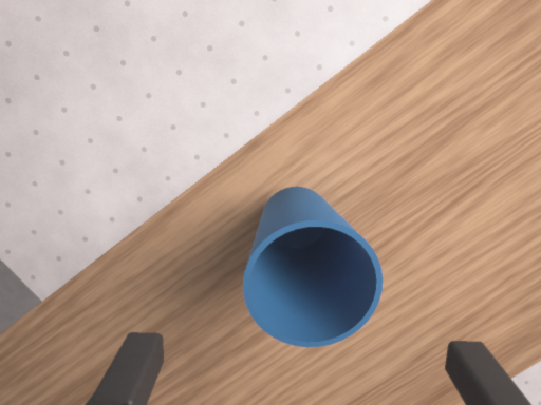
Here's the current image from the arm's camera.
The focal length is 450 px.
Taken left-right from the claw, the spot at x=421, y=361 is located ten centimetres to the right.
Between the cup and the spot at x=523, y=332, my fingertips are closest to the cup.
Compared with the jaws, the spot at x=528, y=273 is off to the right.
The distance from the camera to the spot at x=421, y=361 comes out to thirty-four centimetres.
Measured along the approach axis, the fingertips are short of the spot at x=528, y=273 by nineteen centimetres.
